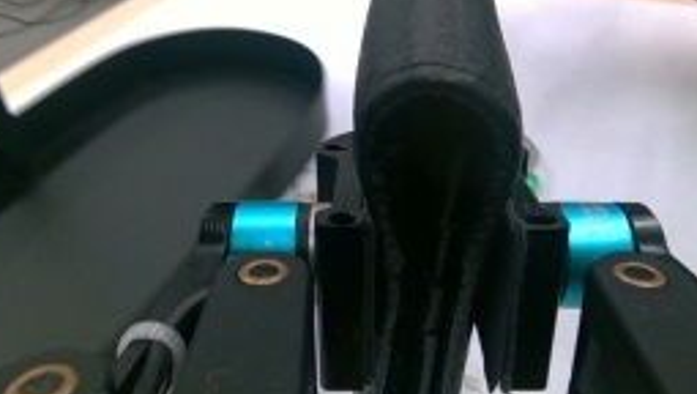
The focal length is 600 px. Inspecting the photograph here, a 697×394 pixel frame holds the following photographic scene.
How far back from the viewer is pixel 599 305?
0.224 ft

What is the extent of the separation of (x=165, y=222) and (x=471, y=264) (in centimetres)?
24.7

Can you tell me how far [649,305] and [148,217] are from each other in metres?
0.274

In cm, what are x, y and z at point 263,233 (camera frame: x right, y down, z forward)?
(-1.2, 0.5, 8.4)

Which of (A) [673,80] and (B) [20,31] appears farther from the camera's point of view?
(B) [20,31]

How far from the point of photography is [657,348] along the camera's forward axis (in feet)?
0.192

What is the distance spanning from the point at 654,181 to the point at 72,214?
0.981 feet

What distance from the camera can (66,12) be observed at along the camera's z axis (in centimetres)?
209.1

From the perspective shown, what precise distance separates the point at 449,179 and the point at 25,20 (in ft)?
7.772

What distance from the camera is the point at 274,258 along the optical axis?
7.5cm

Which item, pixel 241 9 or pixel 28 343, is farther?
pixel 241 9

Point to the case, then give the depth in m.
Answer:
(438, 53), 0.066 m

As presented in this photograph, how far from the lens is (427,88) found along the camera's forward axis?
6.4cm

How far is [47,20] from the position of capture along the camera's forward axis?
204.8 cm

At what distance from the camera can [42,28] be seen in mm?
2001

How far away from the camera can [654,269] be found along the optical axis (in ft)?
0.231

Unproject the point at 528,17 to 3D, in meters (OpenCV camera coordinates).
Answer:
(0.139, -0.138, 0.447)

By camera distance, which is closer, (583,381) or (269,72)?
(583,381)
